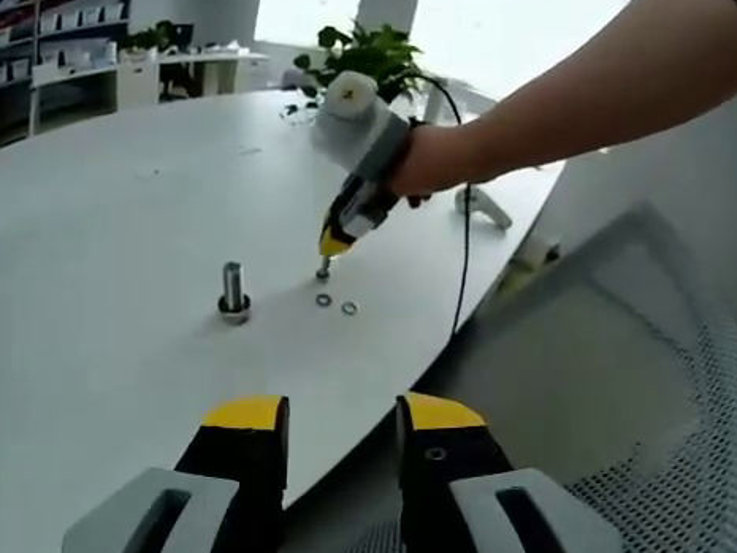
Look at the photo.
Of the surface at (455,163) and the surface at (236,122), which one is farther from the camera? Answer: The surface at (236,122).
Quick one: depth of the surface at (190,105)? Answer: 95.1 cm.
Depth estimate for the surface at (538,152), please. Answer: 22.5 cm.
